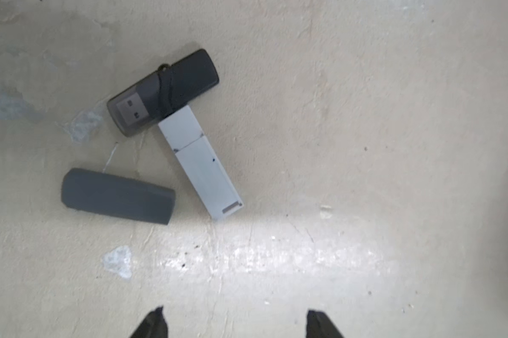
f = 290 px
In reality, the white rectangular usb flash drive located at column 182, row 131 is 1.7 centimeters wide.
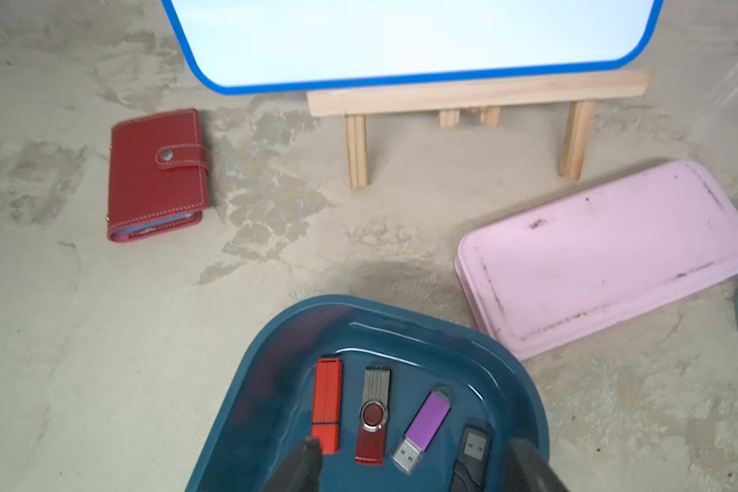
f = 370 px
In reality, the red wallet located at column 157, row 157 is 8.2 centimeters wide.
